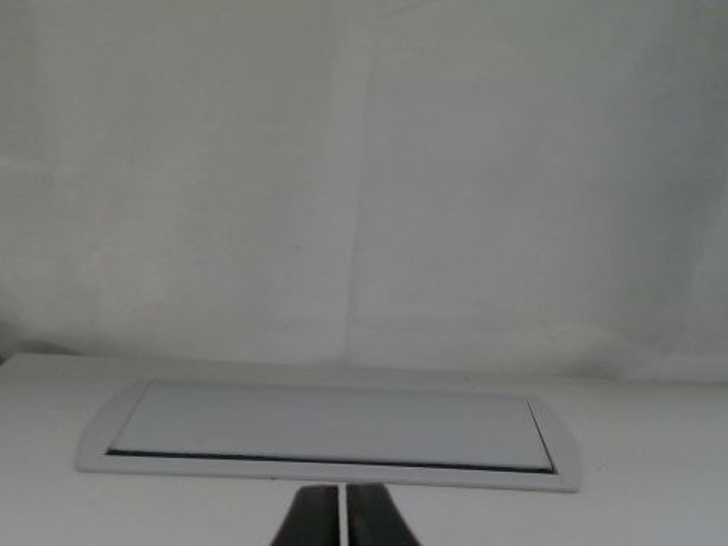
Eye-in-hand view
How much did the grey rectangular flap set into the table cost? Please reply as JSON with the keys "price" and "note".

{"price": null, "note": "The photo doesn't show what it cost, so I can't tell."}

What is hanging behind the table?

A pale sheet of fabric

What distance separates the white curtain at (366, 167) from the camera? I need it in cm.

52.1 centimeters.

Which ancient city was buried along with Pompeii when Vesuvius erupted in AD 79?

Herculaneum

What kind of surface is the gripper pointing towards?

It is pointing towards a plain white tabletop.

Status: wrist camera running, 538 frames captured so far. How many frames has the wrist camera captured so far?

The wrist camera has captured 538 frames so far.

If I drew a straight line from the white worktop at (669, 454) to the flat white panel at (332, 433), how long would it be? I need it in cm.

23.9 centimeters.

